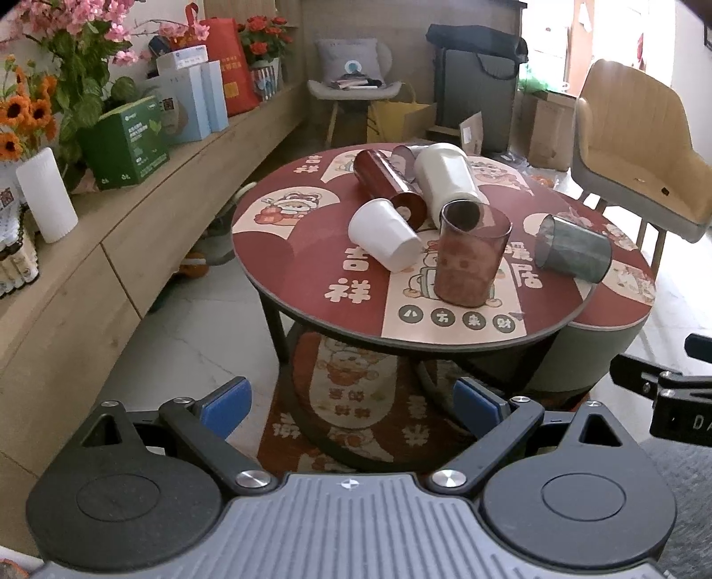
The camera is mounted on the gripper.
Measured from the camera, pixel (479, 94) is 1.434 m away.
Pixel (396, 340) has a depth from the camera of 0.295 m.
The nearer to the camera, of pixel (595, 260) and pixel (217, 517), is pixel (217, 517).
